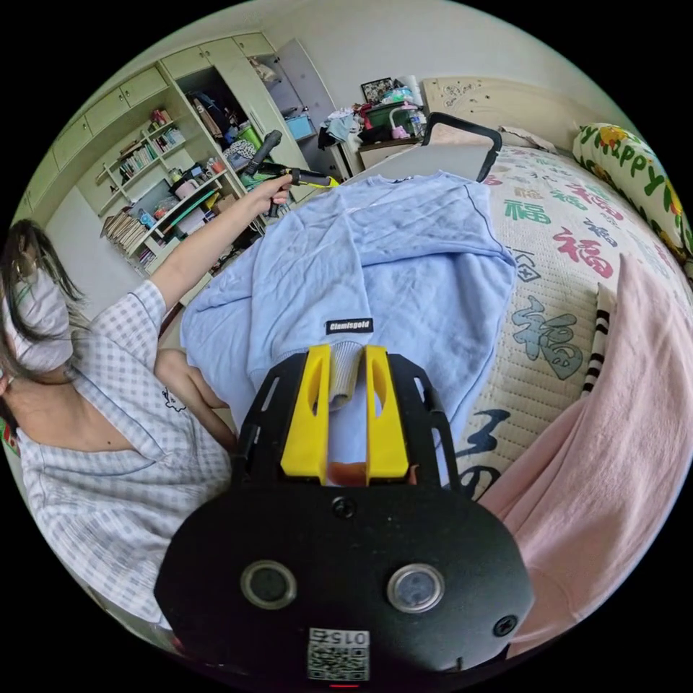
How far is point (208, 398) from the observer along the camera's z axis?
546 mm

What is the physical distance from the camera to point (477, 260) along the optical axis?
219 millimetres

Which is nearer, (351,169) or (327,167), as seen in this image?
(351,169)

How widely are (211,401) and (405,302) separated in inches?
25.35

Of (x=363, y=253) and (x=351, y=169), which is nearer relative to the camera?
(x=363, y=253)

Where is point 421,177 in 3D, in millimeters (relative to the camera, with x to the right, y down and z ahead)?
(210, -484, 427)

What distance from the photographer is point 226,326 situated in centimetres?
34.2

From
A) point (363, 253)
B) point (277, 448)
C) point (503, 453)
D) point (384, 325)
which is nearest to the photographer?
point (277, 448)

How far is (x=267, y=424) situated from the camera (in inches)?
2.83

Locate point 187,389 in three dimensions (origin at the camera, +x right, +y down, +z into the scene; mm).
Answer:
(-464, 114, 475)

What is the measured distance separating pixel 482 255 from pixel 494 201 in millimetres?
273

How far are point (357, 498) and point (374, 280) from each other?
26.0cm

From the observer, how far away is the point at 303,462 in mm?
60

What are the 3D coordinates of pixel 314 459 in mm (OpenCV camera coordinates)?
(-11, 36, 61)

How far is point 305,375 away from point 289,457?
4.1 cm

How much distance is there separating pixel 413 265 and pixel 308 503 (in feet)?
0.933

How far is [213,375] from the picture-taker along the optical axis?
0.300 m

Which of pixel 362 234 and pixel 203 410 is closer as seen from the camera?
pixel 362 234

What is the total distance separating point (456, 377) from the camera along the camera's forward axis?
0.557ft

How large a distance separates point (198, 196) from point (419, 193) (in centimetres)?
256.5

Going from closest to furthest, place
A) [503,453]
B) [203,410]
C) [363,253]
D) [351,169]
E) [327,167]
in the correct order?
1. [503,453]
2. [363,253]
3. [203,410]
4. [351,169]
5. [327,167]

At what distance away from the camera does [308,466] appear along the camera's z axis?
5.9 cm

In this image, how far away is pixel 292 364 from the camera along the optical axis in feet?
0.332
